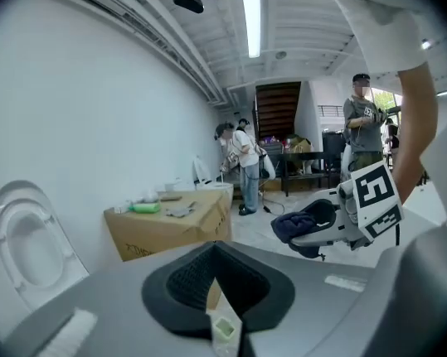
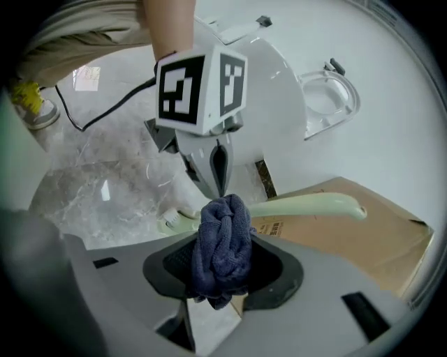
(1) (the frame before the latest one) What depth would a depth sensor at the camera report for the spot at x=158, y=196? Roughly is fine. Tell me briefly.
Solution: Close to 3 feet.
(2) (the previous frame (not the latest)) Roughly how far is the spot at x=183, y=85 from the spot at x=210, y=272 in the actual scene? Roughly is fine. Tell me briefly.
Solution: It's about 9 feet.
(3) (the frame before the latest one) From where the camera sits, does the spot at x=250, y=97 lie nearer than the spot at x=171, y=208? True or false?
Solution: False.
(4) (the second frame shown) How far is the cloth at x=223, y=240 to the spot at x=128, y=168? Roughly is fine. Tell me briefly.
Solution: Somewhere around 1 foot.
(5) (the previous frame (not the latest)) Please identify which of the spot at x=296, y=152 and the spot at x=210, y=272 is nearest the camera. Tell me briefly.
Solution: That's the spot at x=210, y=272.
